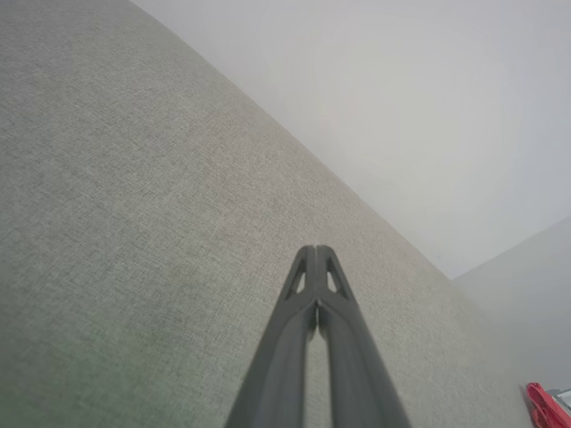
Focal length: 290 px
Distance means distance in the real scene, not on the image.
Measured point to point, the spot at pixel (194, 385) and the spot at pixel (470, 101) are 0.635 m apart.
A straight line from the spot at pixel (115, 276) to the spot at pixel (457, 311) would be 0.462 m long.
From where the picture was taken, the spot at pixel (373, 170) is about 0.661 m away.
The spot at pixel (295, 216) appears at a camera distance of 0.294 m.
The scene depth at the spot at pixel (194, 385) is 0.163 m.
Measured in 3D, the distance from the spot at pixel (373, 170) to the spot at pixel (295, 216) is 0.429 m.
